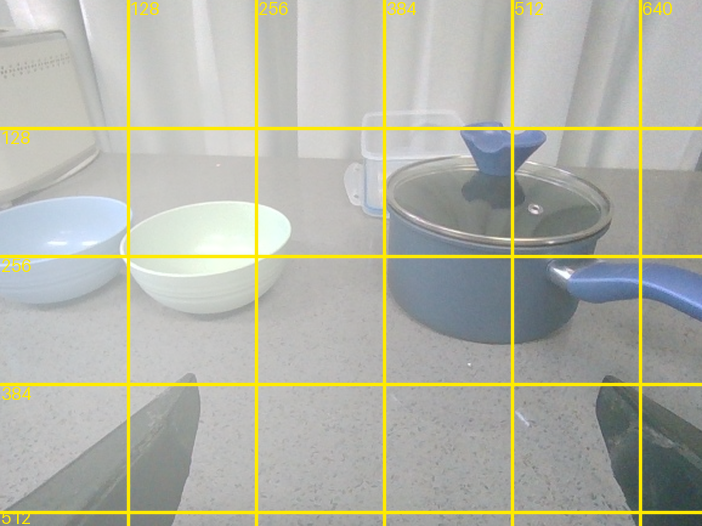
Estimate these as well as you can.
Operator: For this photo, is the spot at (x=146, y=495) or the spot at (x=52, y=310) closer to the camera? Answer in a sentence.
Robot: The spot at (x=146, y=495) is in front.
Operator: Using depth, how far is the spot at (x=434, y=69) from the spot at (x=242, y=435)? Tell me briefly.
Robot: About 57.4 cm, straight-line.
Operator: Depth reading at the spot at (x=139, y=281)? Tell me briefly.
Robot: Maybe 36.1 cm.
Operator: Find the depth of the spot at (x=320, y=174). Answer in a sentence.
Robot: That's 69.9 cm.
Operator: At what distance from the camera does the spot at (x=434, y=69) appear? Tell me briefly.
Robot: Looks like 68.2 cm.
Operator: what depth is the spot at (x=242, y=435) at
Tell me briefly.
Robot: Roughly 28.4 cm from the viewpoint.
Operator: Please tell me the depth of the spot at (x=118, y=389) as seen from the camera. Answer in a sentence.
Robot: It's 31.8 cm away.
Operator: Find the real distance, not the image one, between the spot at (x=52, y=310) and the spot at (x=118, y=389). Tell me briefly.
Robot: 13.2 cm
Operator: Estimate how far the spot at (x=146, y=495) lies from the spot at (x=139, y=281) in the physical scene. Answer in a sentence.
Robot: I'd say 31.2 cm.
